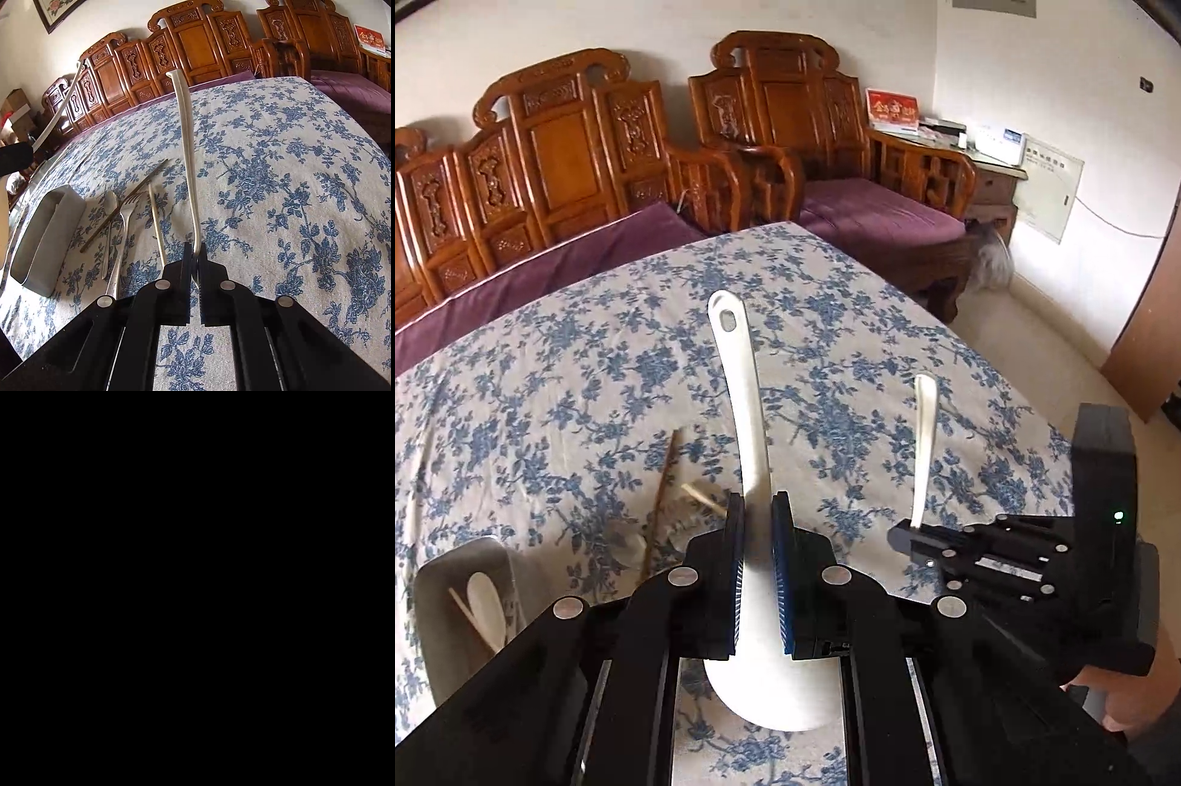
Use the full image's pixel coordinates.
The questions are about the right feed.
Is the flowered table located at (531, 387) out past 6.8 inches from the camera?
yes
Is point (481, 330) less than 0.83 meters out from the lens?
yes
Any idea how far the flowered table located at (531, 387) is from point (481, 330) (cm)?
Around 23.4 centimeters, point to point.
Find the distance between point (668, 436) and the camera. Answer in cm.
Maybe 33.5 centimeters.
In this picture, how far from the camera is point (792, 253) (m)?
0.587 meters or so.
